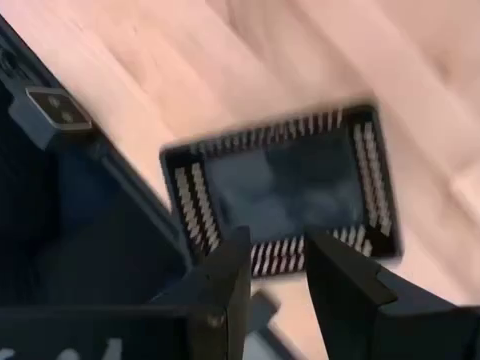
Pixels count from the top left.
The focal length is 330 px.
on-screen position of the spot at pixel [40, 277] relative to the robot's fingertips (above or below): Below.
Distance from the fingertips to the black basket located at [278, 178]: 17 cm.
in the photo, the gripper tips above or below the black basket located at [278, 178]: Below.
